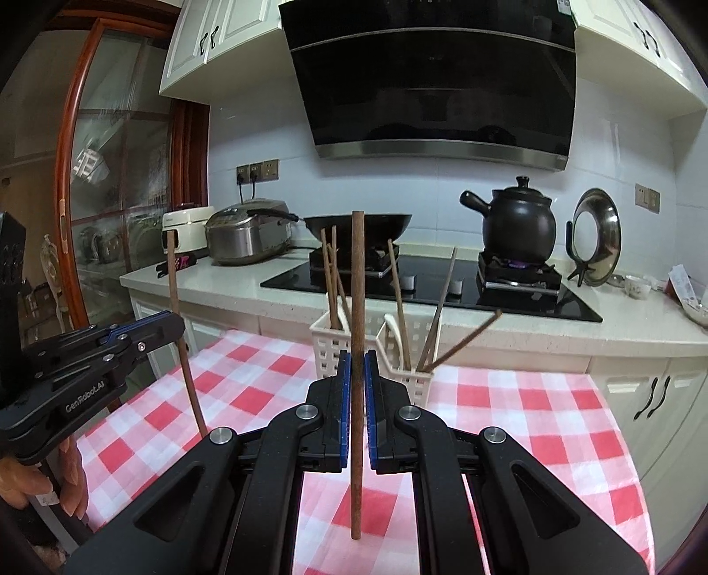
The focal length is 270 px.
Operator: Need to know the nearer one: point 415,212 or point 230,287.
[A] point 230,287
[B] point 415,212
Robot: A
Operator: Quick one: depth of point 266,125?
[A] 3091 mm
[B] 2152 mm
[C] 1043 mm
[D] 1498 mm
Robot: C
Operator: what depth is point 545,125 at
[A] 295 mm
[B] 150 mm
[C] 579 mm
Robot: C
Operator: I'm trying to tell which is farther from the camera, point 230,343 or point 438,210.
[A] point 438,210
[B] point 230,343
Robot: A
